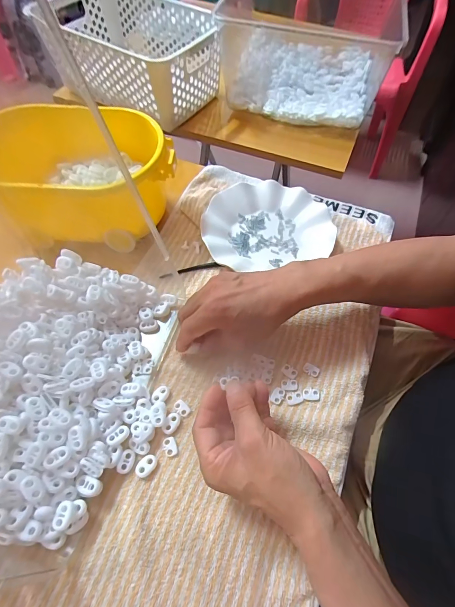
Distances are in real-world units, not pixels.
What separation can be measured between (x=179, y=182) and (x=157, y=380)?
36.6 cm

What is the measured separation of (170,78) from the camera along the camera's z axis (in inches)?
21.64

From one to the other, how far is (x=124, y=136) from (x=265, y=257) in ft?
0.848

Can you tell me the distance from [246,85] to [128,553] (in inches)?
30.40

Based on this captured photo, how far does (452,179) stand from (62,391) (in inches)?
57.45

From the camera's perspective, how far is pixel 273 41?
2.412 feet

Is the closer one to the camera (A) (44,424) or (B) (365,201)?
(A) (44,424)

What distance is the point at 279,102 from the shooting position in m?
0.658

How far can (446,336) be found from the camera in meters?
0.436

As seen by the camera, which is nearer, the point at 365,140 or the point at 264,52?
the point at 264,52

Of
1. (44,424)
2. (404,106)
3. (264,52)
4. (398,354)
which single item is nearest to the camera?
(44,424)

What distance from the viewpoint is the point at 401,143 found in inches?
62.34

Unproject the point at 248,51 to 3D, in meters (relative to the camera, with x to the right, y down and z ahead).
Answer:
(0.046, -0.498, 0.692)

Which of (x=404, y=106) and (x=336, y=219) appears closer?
(x=336, y=219)

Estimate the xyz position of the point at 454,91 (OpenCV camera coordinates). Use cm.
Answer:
(79.3, -71.9, 113.1)

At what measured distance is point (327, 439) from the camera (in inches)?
11.75

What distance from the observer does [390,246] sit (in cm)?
34.0

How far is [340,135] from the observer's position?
623mm

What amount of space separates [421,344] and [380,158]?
1.196 m

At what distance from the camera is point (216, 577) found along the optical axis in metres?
0.235

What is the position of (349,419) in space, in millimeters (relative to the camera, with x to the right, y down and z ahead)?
(131, 126, 306)

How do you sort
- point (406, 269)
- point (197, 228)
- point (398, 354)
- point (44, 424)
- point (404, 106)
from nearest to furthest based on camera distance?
point (44, 424) → point (406, 269) → point (398, 354) → point (197, 228) → point (404, 106)

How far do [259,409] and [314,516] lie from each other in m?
0.102
